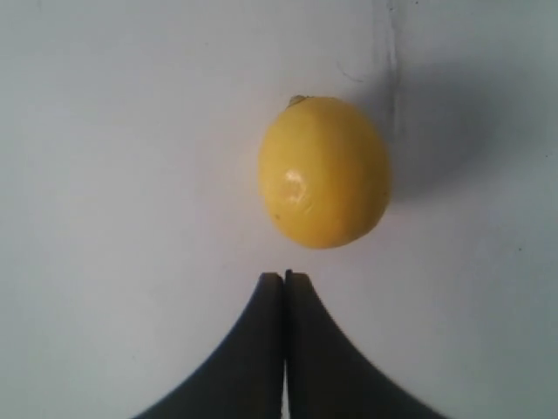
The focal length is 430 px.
1. Check whether the lemon measures more than 8 cm from side to side.
no
